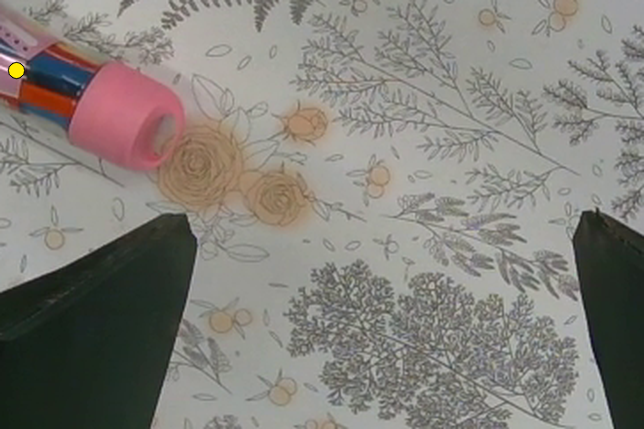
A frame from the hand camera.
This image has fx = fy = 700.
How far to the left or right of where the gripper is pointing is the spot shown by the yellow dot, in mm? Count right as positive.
-157
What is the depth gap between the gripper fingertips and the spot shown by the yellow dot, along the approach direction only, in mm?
128
